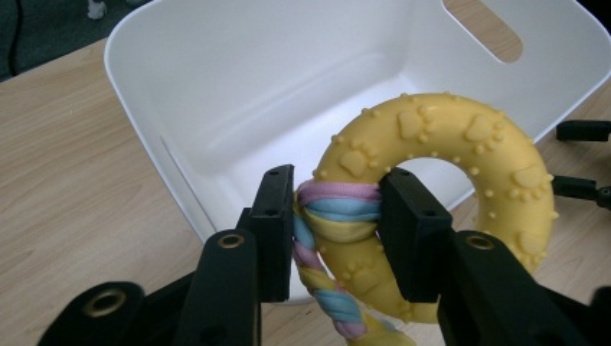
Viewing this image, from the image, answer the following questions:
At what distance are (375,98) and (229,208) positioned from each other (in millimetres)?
190

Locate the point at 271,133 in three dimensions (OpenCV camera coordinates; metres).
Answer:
(-0.034, -0.040, 0.311)

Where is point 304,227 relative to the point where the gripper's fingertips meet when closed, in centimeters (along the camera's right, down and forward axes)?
(-1.0, 0.9, -2.0)

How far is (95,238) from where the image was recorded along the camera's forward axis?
10.77 inches

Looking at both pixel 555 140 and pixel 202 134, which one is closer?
pixel 202 134

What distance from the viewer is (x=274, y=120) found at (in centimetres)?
31.4

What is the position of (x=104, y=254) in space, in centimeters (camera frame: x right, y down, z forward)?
(-17.5, 7.0, 26.9)

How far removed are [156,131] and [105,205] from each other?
143mm

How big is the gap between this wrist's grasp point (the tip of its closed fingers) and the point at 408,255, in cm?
4.3

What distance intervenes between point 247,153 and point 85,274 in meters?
0.172

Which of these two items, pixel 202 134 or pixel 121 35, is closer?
pixel 121 35

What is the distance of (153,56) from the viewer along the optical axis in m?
0.196

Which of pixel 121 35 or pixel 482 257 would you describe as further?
pixel 121 35

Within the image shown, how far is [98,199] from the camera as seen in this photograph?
0.285m

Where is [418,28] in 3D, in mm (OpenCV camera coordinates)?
(111, -143, 307)

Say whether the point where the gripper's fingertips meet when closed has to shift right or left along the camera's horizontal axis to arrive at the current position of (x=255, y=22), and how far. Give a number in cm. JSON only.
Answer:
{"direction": "left", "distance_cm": 4.7}

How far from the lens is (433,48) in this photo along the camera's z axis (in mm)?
306

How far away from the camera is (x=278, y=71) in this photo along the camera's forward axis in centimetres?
29.8

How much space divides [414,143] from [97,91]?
0.352 m

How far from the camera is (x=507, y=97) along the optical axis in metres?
0.264

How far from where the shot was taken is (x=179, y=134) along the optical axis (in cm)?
25.3

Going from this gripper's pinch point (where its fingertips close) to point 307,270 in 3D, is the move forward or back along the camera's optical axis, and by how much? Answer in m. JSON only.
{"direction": "back", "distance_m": 0.024}

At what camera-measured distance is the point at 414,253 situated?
0.073m

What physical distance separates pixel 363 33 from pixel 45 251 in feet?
1.182

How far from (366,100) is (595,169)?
0.259 meters

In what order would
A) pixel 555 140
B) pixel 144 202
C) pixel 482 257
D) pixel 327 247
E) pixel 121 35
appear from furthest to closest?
pixel 555 140 > pixel 144 202 > pixel 121 35 > pixel 327 247 > pixel 482 257

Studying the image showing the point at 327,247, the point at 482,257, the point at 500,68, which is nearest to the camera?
the point at 482,257
